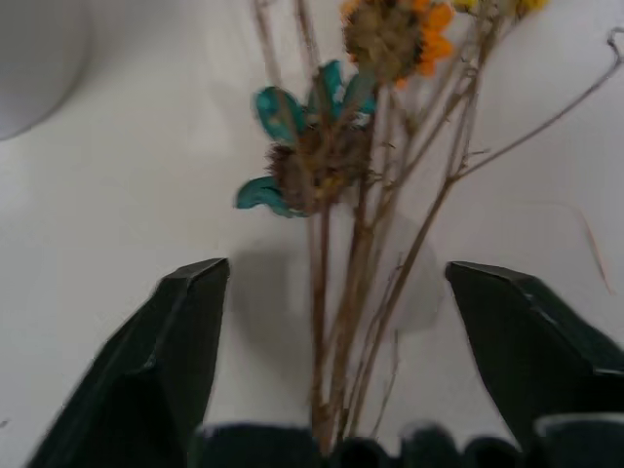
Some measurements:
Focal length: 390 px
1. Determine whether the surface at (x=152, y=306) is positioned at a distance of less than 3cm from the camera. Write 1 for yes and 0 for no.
0
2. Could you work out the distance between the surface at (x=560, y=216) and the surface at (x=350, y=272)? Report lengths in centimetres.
Best guess: 7.2cm.
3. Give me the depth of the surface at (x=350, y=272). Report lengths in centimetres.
Estimated at 11.8cm.
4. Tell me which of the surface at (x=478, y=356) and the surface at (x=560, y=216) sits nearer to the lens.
The surface at (x=478, y=356) is closer to the camera.
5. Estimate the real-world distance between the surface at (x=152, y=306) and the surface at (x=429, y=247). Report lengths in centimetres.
About 8.3cm, straight-line.
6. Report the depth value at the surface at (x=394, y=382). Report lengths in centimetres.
Depth: 11.1cm.
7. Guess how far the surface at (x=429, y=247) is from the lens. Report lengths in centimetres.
Around 11.9cm.
